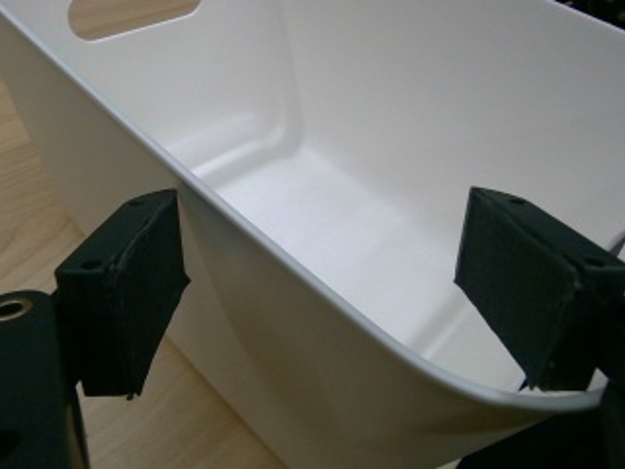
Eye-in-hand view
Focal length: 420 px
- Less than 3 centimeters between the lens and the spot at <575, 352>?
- No
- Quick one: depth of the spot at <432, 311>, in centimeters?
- 24.9 centimeters
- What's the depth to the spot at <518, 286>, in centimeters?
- 8.7 centimeters
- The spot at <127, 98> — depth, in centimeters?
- 25.6 centimeters
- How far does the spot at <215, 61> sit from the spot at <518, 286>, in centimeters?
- 25.8 centimeters
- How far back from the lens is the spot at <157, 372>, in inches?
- 8.1 inches
